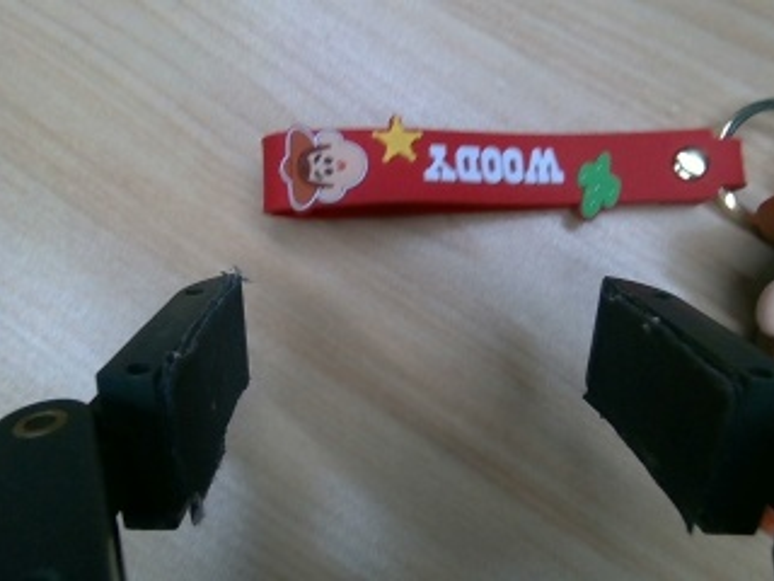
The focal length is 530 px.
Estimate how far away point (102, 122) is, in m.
0.125
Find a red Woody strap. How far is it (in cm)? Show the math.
Position in the image: (347, 173)
Edge pixels: (264, 165), (741, 169)
Apparent size = √((741 - 264)² + (169 - 165)²) = 477 px
Real size ≈ 10.7 cm
Distance from the camera = focal length · real size / apparent size = 530 · 10.7 / 477 = 11.9 cm
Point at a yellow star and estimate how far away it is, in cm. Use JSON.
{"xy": [397, 139], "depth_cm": 11.0}
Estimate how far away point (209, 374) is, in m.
0.078
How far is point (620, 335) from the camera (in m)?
0.086
